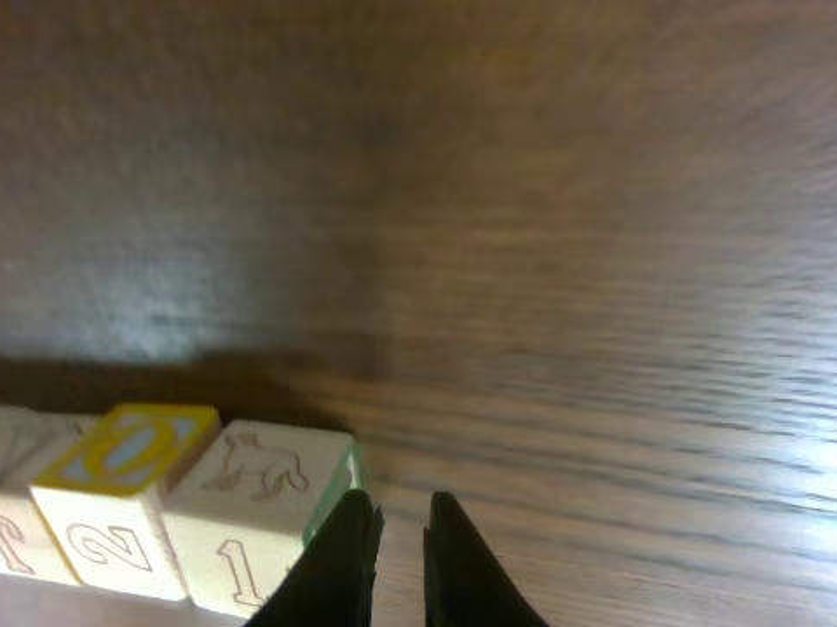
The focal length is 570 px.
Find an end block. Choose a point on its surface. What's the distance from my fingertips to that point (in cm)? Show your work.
Where the fingertips would meet: pixel (394, 519), depth ≈ 9.5 cm
End block: pixel (253, 512), depth ≈ 10.7 cm
Forward = object depth − fingertip depth = 10.7 − 9.5 = 1.2 cm
Right of the fingertips ≈ -2.7 cm
Down from the fingertips ≈ 0.3 cm
Straight-line distance = √(forward² + right² + down²) = √(1.2² + (-2.7)² + 0.3²) = 3.0 cm
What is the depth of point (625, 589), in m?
0.126
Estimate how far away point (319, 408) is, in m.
0.127
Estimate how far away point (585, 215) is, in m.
0.093
